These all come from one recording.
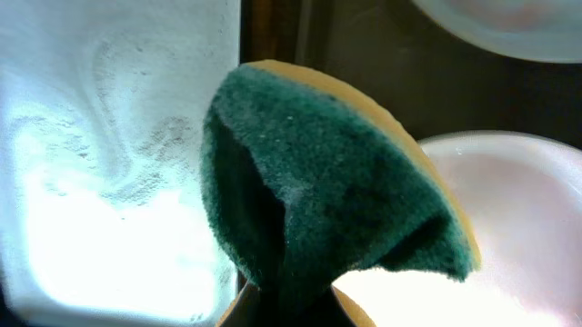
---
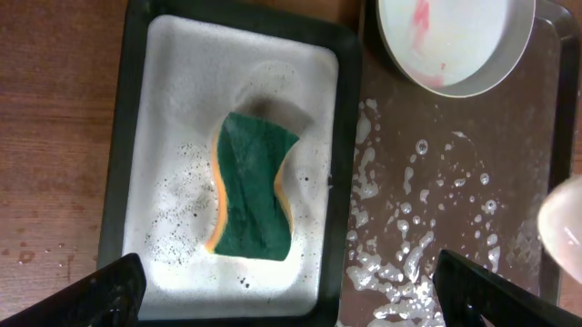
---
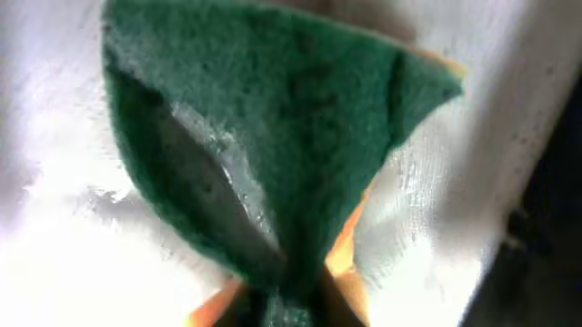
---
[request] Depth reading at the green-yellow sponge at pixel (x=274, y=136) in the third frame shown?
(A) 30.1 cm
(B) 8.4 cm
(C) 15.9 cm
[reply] (B)
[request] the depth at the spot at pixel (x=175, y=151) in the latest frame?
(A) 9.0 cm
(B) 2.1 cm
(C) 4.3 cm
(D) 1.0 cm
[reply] (A)
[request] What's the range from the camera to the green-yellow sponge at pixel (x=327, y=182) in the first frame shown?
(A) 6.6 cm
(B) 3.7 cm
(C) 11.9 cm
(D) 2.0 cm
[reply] (A)
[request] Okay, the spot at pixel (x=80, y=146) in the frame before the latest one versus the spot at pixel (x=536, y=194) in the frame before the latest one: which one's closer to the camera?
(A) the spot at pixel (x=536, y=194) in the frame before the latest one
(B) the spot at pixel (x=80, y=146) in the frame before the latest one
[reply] (B)
